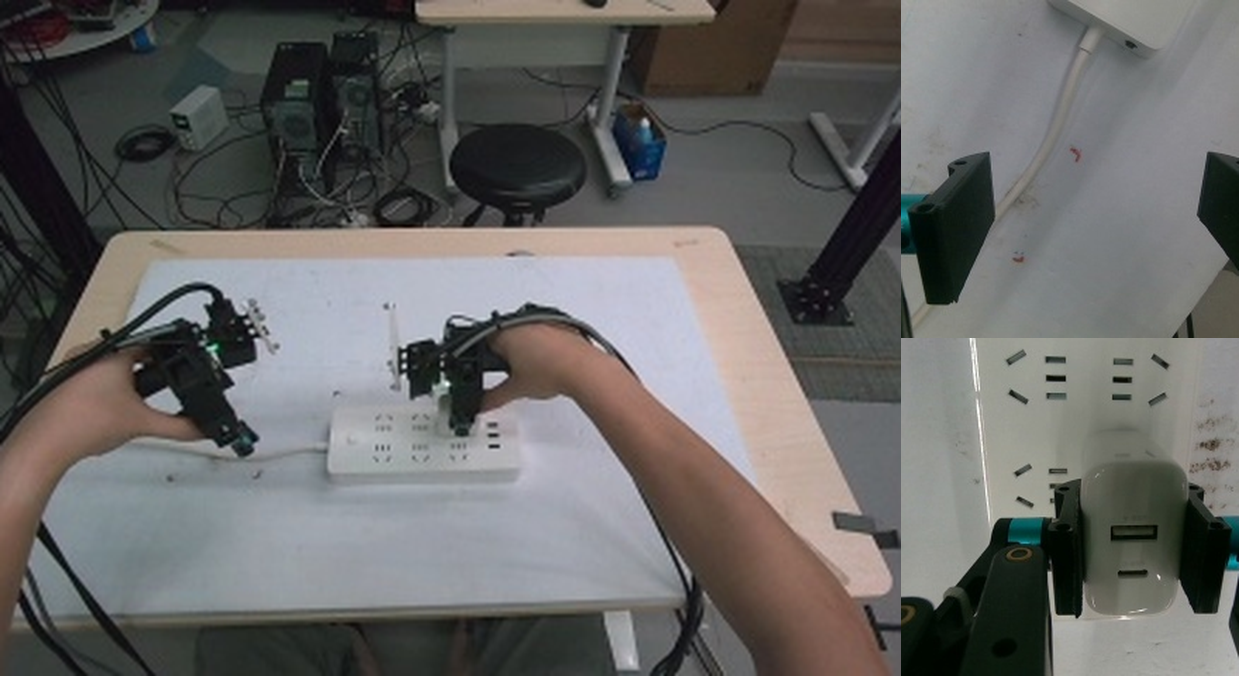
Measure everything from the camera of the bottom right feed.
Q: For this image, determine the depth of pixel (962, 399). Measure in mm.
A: 144 mm
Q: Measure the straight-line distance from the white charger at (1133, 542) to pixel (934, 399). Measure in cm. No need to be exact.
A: 11 cm
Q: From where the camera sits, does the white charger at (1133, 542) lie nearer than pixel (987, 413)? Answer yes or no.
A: yes
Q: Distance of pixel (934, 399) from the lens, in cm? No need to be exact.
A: 14 cm
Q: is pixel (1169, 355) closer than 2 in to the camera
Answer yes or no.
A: no
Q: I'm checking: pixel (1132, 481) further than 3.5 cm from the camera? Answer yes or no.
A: yes
